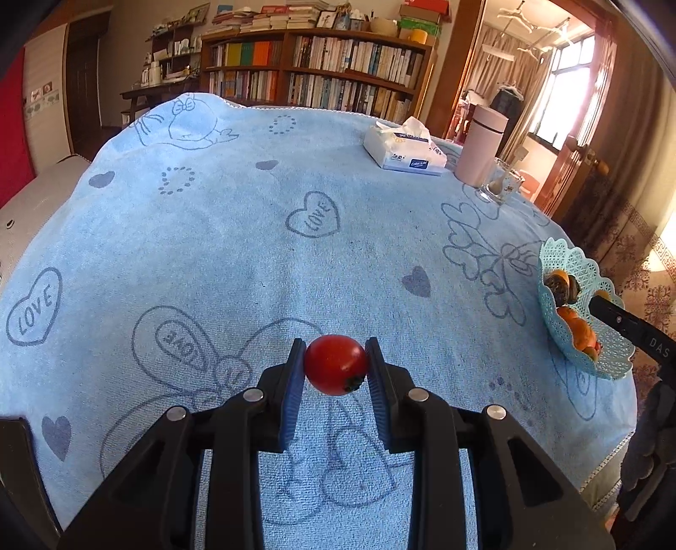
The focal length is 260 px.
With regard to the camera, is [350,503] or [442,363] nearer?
[350,503]

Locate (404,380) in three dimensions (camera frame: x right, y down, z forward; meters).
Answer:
(0.024, 0.036, 0.086)

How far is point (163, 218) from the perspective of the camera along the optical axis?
22.5 centimetres

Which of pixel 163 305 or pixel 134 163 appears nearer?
pixel 163 305

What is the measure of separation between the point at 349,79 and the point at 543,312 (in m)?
1.447

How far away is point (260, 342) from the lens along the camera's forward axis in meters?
0.172

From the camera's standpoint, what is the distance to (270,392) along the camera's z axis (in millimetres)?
79

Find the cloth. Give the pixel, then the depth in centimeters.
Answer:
(253, 254), 22.3 centimeters

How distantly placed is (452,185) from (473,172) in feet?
0.225

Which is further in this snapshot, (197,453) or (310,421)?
(310,421)

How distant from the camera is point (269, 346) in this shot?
172 mm

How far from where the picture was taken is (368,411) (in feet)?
0.501

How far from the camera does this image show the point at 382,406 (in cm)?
7.7

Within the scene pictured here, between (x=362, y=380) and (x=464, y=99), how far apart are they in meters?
5.048

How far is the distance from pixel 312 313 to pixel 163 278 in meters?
0.132

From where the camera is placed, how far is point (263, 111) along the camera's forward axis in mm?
440

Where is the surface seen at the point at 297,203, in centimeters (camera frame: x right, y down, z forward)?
(-4.2, -8.4, 28.0)

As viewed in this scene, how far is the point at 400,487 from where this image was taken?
0.390ft
